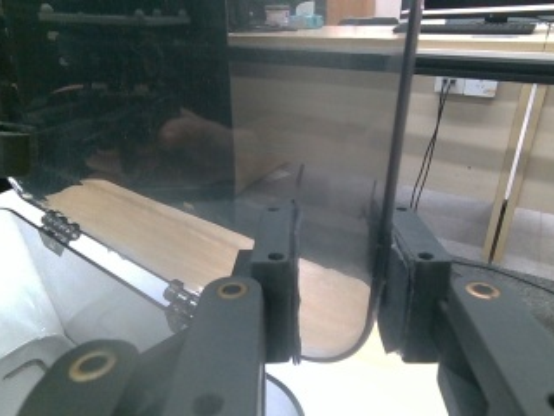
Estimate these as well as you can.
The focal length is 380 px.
Prompt: Can you tell if point <419, 375> is closer to the camera than point <459, 94>?
Response: yes

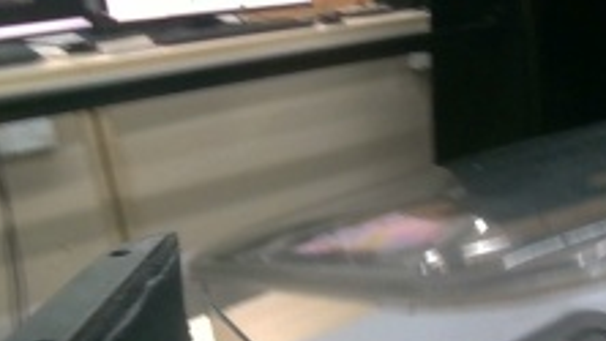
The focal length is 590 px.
Prompt: Can you tell if point <593, 55> is closer to the camera than point <413, 83>?
Response: yes

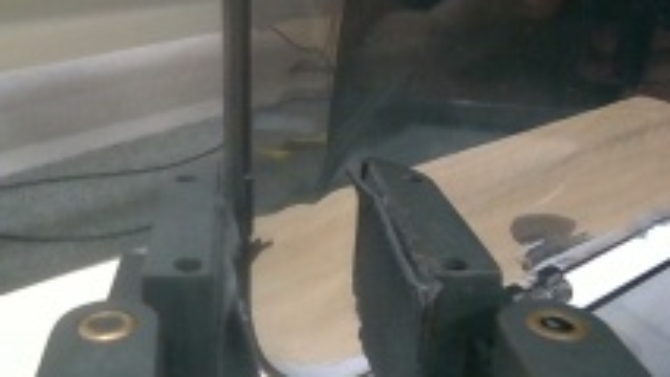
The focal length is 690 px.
Prompt: Can you tell if point <530, 186> is closer to the camera than point <108, 105>?
Response: yes

